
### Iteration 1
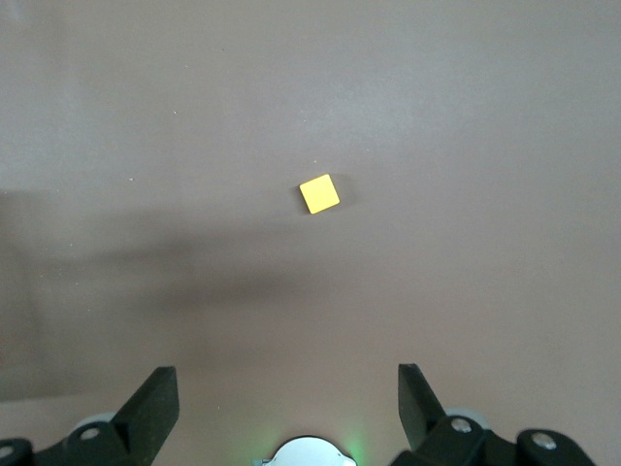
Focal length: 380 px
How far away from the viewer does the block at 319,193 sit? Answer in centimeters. 60.9 cm

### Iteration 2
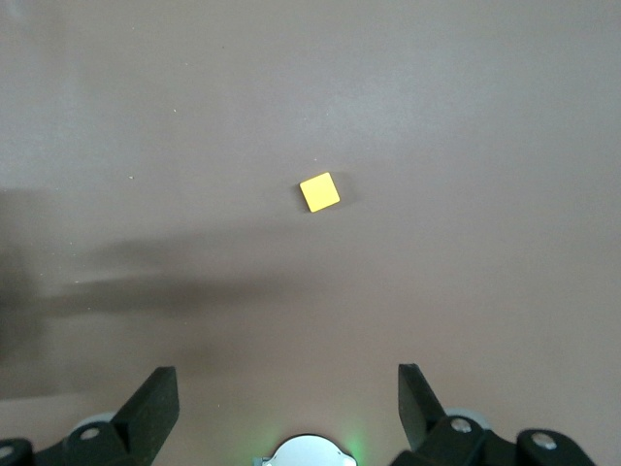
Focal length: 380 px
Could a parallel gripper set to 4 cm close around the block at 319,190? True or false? false

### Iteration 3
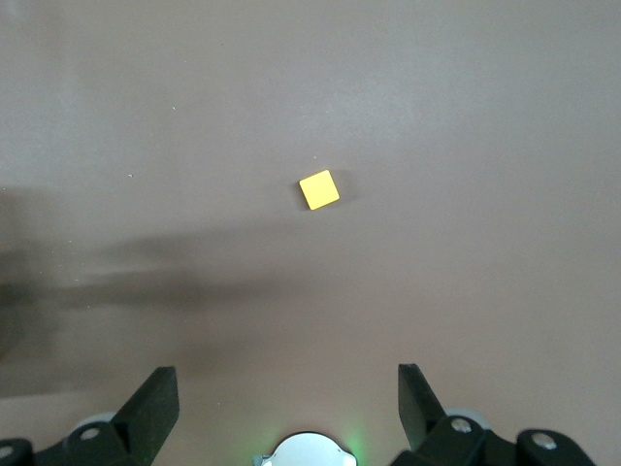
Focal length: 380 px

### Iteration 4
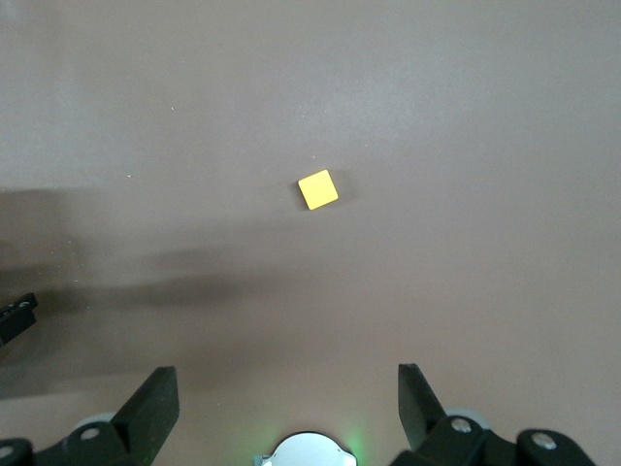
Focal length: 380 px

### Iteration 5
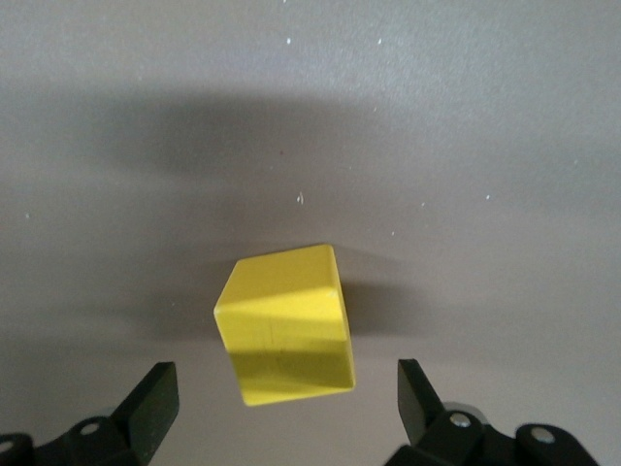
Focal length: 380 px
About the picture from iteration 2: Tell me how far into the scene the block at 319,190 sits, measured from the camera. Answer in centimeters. 60.8 cm
